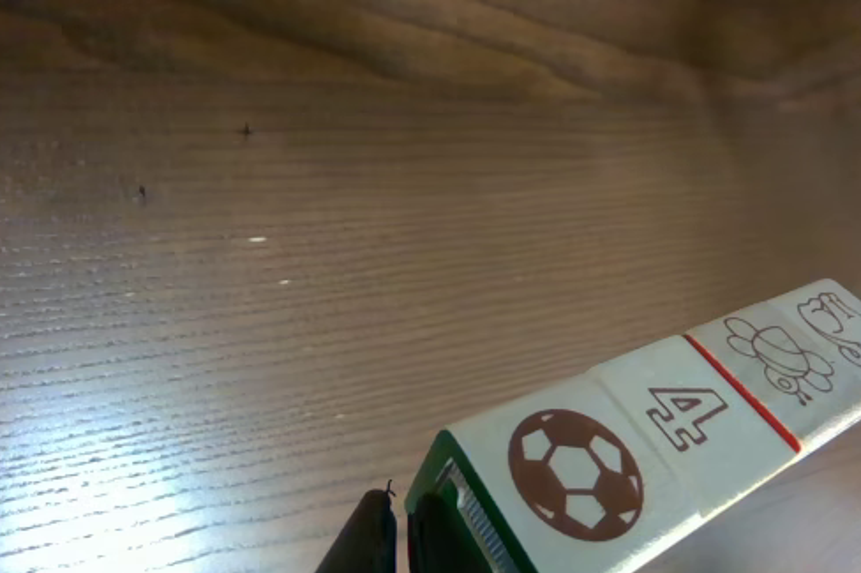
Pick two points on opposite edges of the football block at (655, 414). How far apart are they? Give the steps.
Actual span ≈ 3.0 cm
Edges: (619, 356), (717, 512)
Span in the image = √((717 - 619)² + (512 - 356)²) = 184 px
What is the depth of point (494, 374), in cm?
26.2
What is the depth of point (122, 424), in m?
0.187
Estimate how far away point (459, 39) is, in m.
0.219
